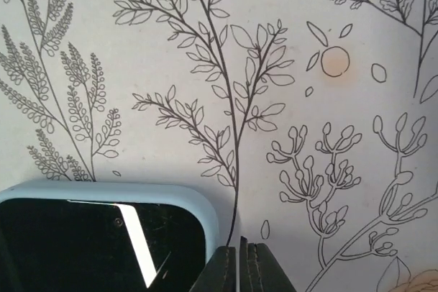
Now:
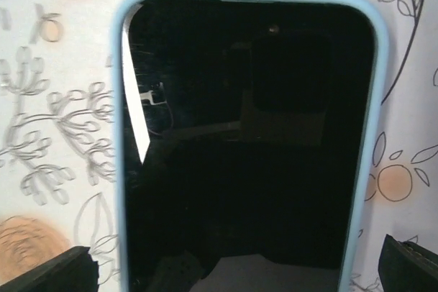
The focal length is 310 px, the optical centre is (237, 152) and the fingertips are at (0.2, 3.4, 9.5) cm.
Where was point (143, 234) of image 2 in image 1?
out of view
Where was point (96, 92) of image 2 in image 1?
out of view
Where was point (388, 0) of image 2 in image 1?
[209, 175]
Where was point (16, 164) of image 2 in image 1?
out of view
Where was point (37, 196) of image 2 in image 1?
out of view
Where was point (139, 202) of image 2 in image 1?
out of view
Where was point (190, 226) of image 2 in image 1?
out of view
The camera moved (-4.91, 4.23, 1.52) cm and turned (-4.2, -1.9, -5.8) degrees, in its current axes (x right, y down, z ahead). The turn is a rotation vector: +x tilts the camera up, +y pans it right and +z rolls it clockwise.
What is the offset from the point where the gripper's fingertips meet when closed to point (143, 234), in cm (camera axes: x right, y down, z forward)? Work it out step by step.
Same point in image 1: out of view, so can't triangulate
Estimated depth ~ 11.4 cm
Right of the camera = (x - centre x) * depth / focal length = (143 - 237) * 11.4 / 310 = -3.5 cm
Down from the camera = (y - centre y) * depth / focal length = (234 - 152) * 11.4 / 310 = 3.0 cm
From the fingertips = (right, down, depth) - fingertips = (-3.5, 3.0, 11.4) - (0.2, 3.4, 9.5) = (-3.7, -0.4, 1.9) cm
Would closing now pinch that exact spot? no
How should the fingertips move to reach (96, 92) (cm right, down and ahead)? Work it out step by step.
Same point in image 1: out of view, so can't triangulate
Estimated depth ~ 10.2 cm
Right of the camera = (x - centre x) * depth / focal length = (96 - 237) * 10.2 / 310 = -4.6 cm
Down from the camera = (y - centre y) * depth / focal length = (92 - 152) * 10.2 / 310 = -2.0 cm
From the fingertips = (right, down, depth) - fingertips = (-4.6, -2.0, 10.2) - (0.2, 3.4, 9.5) = (-4.8, -5.4, 0.7) cm
Would closing now pinch that exact spot? no
